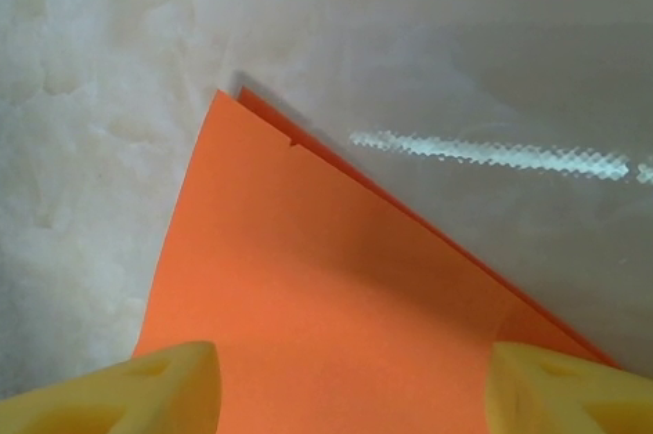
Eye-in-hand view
Question: depth from camera for the thin bright orange paper sheet located at (354, 325)
Roughly is fine. Answer in a sentence.
Answer: Along the camera's viewing axis, the thin bright orange paper sheet located at (354, 325) is 4 inches out.

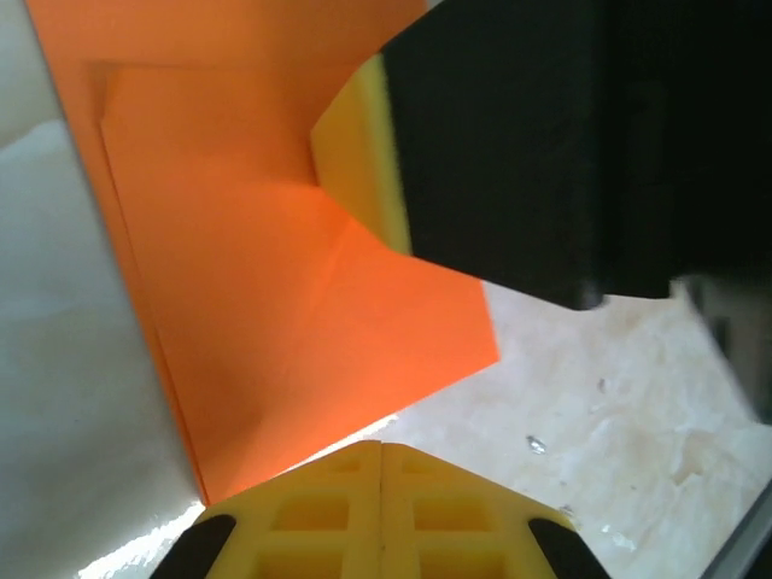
Question: depth from camera for the thin bright orange paper sheet located at (293, 332)
Roughly is fine. Answer in a sentence.
Answer: Along the camera's viewing axis, the thin bright orange paper sheet located at (293, 332) is 5 inches out.

